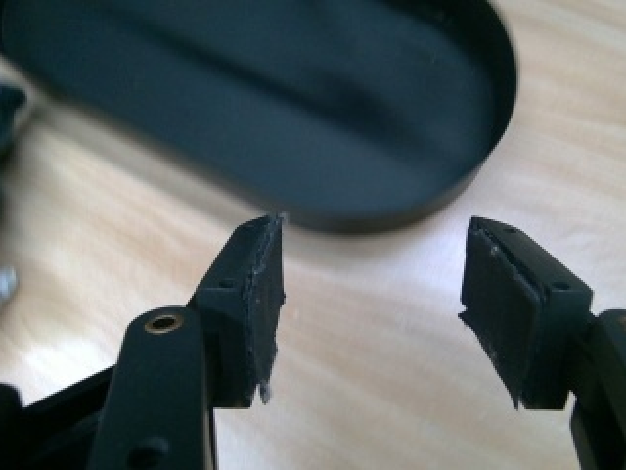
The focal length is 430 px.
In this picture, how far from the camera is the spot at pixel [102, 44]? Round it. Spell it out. Twenty-four centimetres.
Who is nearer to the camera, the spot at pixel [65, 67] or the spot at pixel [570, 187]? The spot at pixel [570, 187].
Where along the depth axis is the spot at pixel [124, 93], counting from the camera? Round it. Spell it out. Twenty-three centimetres.
